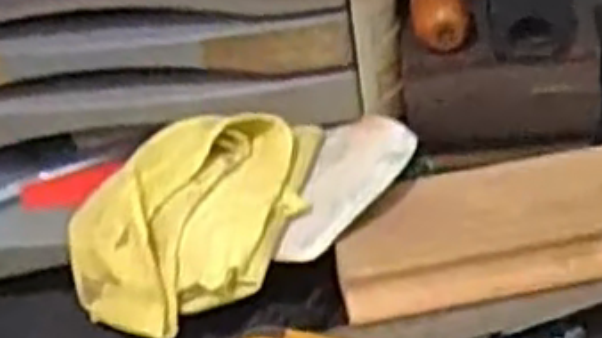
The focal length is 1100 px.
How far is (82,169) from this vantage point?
606 mm

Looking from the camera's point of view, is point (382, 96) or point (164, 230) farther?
point (382, 96)

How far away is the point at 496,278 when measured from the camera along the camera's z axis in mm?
480

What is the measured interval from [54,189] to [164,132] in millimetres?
82

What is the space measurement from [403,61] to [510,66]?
0.057 metres

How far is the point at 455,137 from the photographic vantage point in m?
0.550

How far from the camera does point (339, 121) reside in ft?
1.894

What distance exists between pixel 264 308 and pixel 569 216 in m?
0.147

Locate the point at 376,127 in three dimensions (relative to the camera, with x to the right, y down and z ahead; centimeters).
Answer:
(3.9, -2.1, 56.5)

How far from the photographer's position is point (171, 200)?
522mm

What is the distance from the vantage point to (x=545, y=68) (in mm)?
539

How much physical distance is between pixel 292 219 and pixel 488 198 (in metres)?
0.091

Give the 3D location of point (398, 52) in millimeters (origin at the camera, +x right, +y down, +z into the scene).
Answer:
(49, -59, 559)

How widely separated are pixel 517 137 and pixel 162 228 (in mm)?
180

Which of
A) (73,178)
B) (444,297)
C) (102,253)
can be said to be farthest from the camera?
(73,178)

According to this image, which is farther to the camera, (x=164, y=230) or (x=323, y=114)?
(x=323, y=114)

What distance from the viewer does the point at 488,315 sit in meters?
0.475

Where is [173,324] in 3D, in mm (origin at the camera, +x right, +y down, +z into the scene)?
(-57, 71, 516)

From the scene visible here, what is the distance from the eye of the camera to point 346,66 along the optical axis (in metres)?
0.557

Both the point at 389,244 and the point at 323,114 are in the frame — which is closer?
the point at 389,244

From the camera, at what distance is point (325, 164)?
0.566 m

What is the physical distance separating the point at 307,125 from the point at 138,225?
0.350 feet

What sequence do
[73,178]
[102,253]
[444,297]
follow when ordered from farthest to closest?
[73,178] > [102,253] > [444,297]
